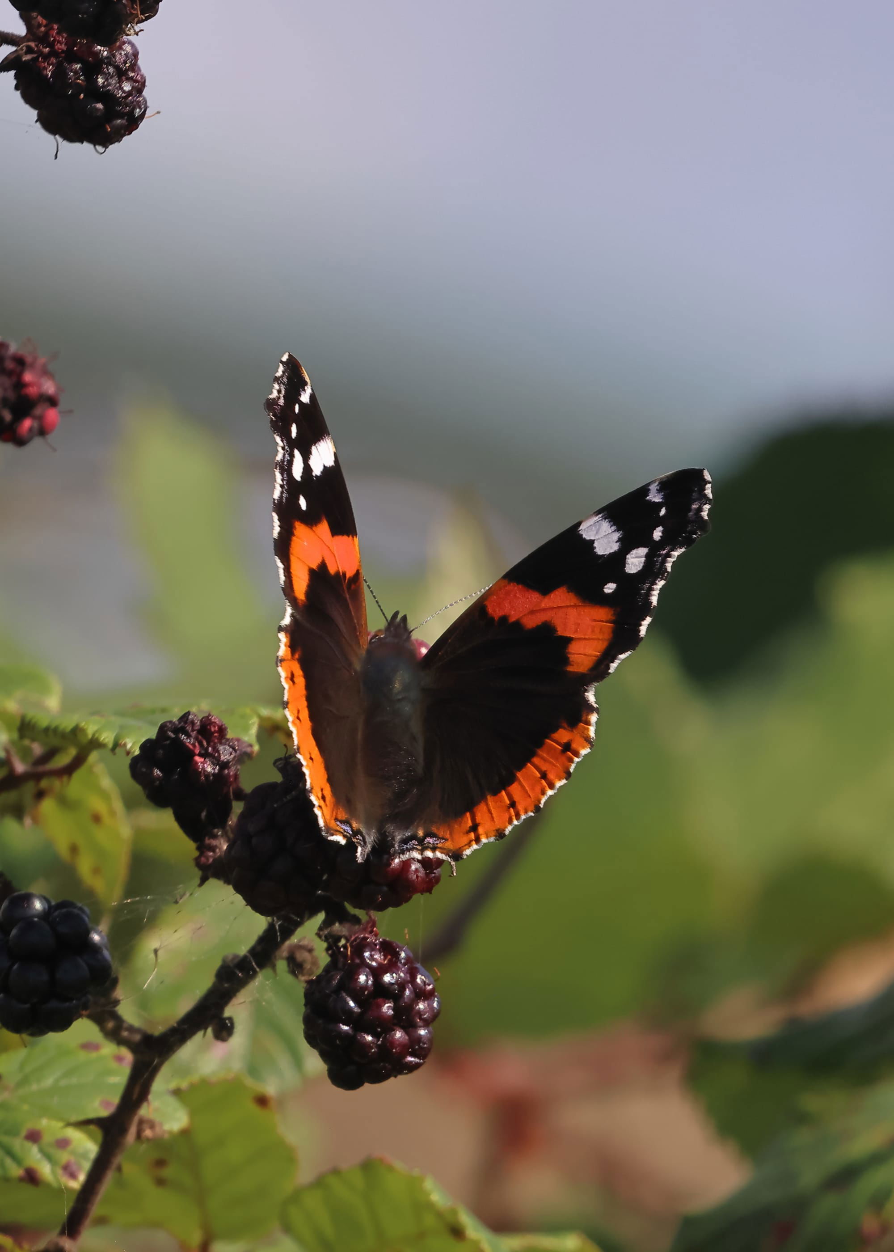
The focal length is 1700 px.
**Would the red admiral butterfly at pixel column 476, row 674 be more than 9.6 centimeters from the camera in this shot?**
yes

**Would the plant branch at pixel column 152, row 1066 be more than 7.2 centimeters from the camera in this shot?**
yes

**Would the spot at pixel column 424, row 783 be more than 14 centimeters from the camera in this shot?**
yes

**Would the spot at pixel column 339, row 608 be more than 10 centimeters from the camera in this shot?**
yes

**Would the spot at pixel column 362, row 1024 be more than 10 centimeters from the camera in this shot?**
yes

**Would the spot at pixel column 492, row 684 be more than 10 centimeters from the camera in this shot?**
yes

